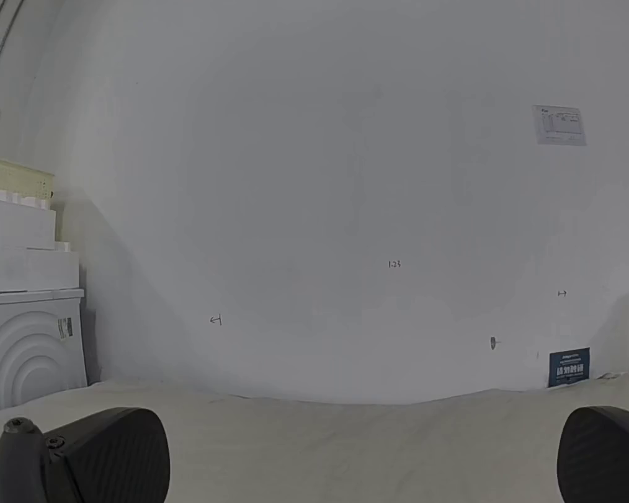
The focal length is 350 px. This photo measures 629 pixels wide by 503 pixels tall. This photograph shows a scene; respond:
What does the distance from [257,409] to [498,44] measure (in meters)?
1.600

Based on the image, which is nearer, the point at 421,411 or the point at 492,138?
the point at 421,411

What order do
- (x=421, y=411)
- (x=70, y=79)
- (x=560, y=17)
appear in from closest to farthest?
(x=421, y=411), (x=560, y=17), (x=70, y=79)

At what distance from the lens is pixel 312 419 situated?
0.949 metres

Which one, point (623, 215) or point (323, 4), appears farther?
point (323, 4)

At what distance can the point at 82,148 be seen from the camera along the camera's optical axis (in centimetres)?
145.6

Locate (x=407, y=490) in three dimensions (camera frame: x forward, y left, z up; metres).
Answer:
(0.562, -0.162, -0.463)

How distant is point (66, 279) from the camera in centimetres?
122.8

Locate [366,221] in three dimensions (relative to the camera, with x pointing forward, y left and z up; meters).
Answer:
(1.173, -0.174, 0.103)

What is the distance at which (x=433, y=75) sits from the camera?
115.1 centimetres

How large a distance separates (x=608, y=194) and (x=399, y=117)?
0.864 metres

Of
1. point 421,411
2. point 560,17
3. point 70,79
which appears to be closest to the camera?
point 421,411

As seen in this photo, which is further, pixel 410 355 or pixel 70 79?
pixel 70 79

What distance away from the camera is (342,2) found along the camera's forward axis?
48.76 inches

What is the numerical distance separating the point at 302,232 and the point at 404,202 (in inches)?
14.40

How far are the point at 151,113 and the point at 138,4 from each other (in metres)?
0.790

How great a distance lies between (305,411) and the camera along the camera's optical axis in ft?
3.335

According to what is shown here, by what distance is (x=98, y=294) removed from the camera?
4.532ft

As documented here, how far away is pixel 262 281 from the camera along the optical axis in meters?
1.232

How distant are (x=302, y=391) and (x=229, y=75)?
1254 mm

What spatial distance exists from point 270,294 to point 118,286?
27.35 inches

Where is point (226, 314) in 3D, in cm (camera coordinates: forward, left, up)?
(125.1, 32.4, -22.7)

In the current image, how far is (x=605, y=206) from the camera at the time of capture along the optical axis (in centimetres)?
99.9
